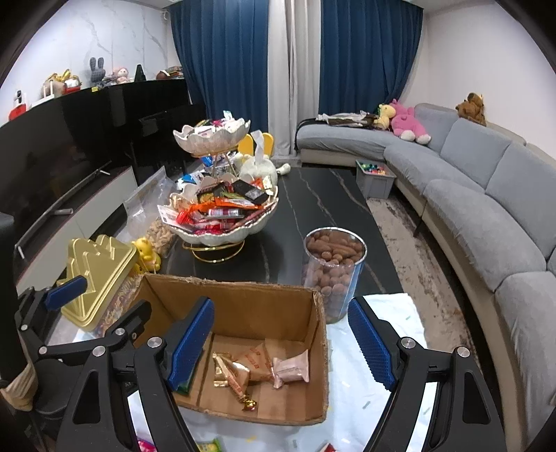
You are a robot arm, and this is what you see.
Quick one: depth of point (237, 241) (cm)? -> Depth: 42.4 centimetres.
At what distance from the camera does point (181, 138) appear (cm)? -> Roughly 40.7 centimetres.
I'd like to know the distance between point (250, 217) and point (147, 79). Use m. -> Close to 2.405 metres.
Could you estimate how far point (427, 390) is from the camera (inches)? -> Looks like 8.8 inches.
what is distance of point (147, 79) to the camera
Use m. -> It's roughly 1.470 metres from the lens.
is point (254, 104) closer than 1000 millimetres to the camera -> nope
